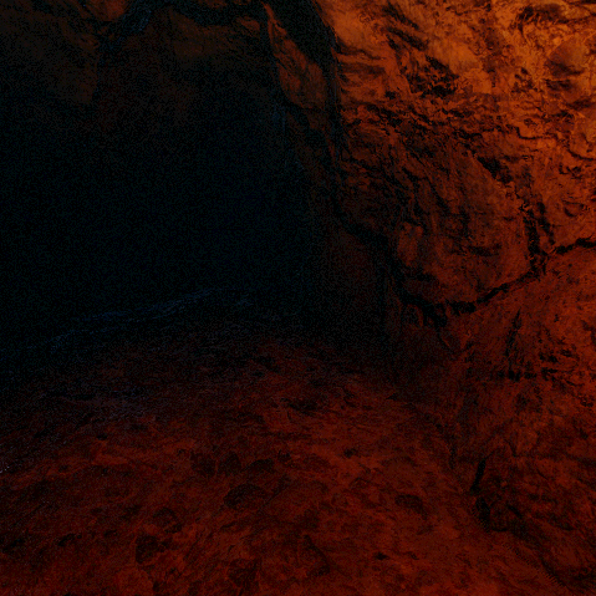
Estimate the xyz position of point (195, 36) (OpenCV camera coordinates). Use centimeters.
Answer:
(-115, -292, 429)

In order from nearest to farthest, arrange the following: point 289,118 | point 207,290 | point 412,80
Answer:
1. point 412,80
2. point 289,118
3. point 207,290

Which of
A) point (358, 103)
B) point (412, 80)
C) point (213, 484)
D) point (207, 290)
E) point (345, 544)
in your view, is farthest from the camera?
point (207, 290)

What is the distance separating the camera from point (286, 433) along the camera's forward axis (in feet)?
8.32

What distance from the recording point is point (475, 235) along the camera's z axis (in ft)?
9.99

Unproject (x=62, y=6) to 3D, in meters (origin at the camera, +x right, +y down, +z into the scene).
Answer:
(-2.28, -2.82, 3.65)

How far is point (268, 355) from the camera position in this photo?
3.63m

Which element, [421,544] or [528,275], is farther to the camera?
[528,275]

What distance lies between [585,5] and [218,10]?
11.0ft

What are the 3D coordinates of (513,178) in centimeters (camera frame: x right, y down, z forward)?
(152, -85, 284)

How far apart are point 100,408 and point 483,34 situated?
3.68 meters

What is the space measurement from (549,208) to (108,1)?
13.7 ft

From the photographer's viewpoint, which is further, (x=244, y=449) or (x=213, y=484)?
(x=244, y=449)

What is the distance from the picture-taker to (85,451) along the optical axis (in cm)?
228

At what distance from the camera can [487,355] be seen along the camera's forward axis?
2.58 metres

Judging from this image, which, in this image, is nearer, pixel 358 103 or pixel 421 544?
pixel 421 544

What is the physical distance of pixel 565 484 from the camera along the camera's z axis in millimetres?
1719

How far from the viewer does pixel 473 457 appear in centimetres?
218

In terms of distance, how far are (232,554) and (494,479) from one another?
125 centimetres

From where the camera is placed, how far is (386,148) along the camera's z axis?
375 cm

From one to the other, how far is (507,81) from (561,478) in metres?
2.43

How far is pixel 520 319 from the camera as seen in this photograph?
2.45 meters

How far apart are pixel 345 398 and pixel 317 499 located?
1.02m
